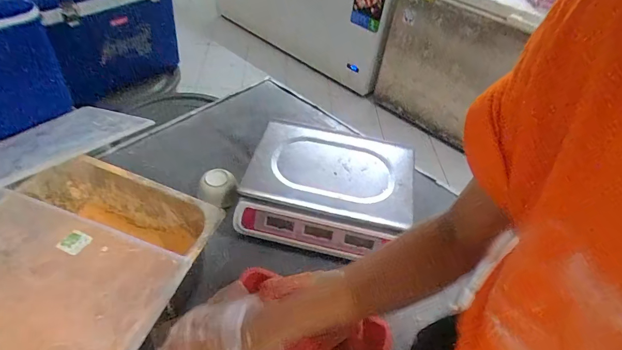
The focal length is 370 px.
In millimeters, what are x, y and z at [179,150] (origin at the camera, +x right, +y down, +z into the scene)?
(-341, -63, 960)

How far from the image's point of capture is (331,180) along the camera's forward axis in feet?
2.423

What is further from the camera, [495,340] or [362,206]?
[362,206]

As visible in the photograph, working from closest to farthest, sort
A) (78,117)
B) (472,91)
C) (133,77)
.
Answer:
(78,117) < (133,77) < (472,91)

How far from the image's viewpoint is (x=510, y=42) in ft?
5.922

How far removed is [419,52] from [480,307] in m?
1.753

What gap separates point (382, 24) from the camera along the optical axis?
191.8cm

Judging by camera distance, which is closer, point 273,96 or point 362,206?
point 362,206

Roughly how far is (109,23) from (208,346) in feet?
4.424

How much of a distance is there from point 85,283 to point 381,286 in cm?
40.3

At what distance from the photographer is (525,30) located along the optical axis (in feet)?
5.885

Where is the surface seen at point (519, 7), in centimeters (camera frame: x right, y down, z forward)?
(97.5, -78.3, 176.8)

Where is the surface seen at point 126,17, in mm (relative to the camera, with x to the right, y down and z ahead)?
(-651, -555, 1310)

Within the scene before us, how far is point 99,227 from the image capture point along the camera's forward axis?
56.5cm

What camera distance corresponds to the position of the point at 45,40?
1031mm

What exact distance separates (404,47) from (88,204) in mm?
1665

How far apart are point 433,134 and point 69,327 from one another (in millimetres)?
2067

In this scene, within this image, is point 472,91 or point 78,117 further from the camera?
point 472,91

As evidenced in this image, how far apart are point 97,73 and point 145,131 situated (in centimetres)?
52.7

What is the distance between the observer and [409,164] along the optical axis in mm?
784

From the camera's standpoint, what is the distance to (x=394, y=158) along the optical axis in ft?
2.603

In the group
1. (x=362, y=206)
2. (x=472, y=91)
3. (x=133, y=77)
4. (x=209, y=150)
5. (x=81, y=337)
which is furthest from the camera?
(x=472, y=91)

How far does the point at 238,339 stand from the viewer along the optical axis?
404mm
